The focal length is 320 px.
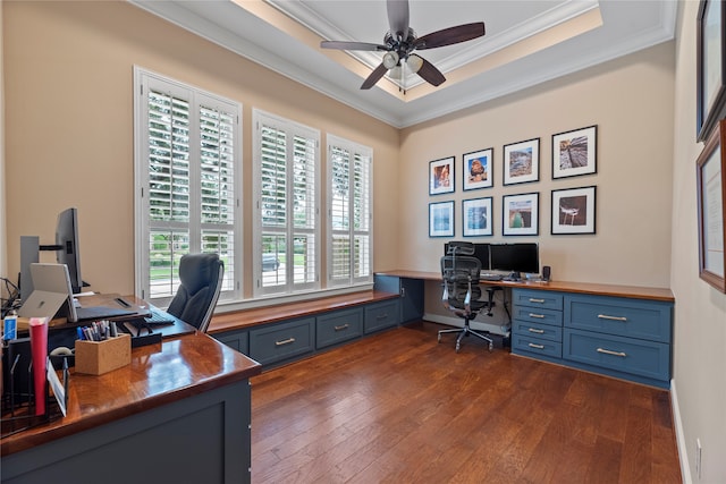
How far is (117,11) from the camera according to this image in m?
2.57

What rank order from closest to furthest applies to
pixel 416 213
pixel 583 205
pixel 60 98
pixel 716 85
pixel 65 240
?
pixel 716 85
pixel 65 240
pixel 60 98
pixel 583 205
pixel 416 213

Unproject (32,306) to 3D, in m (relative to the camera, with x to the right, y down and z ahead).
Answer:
(-1.32, 0.26, 1.27)

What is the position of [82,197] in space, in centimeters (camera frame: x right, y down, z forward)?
(-212, -33, 240)

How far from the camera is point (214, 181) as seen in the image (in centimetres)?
308

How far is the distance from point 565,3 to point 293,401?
4400mm

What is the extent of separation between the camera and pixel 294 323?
322cm

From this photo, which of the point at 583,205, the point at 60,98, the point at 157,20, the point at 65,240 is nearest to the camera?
the point at 65,240

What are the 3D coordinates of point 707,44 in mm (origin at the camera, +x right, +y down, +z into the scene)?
(1238, -710, 1146)

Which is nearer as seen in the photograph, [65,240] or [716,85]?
[716,85]

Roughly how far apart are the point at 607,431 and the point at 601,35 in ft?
11.5

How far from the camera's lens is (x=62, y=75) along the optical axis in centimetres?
234

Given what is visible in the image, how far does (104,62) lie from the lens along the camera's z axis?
8.21ft

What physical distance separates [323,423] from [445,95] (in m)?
4.16

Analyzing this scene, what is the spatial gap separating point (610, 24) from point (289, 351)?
437 centimetres

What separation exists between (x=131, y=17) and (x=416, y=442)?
3875mm

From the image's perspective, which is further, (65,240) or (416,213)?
(416,213)

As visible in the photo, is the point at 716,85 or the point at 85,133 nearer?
the point at 716,85

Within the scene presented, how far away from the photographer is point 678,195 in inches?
90.8

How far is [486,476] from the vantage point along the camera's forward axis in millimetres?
1684

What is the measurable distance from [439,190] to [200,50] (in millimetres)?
3372

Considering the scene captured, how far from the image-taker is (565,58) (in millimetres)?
3518

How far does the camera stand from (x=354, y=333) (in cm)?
384
